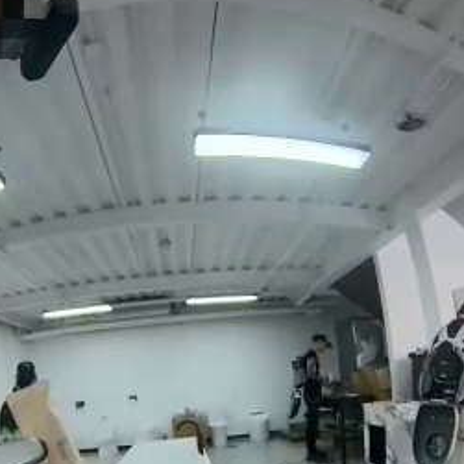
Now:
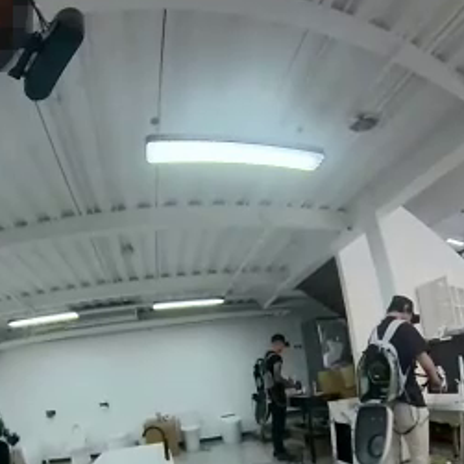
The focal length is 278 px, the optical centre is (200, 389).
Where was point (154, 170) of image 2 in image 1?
[197, 164]
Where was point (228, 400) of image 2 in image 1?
[257, 397]
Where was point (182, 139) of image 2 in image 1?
[227, 133]
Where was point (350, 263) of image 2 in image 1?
[388, 263]
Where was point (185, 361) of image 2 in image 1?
[216, 357]
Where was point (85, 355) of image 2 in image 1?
[117, 348]
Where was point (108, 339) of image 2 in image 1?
[139, 332]
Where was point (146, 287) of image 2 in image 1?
[181, 282]
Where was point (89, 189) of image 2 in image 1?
[131, 181]
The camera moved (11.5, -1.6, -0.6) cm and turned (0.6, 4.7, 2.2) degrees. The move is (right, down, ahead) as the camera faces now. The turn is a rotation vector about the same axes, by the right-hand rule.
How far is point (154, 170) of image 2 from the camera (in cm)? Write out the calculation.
In image 1: (197, 164)
Lens distortion: too large to triangulate
Depth by eye ≈ 187.3 cm
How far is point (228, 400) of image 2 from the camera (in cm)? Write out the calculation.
In image 1: (257, 397)
Lens distortion: small
With the camera's turn undone = (257, 397) rotated by (-0.6, -4.7, -2.2) degrees = (234, 398)
Disparity in x = 234 − 228 = 6 px, too small to triangulate
Depth by eye ≈ 497.4 cm
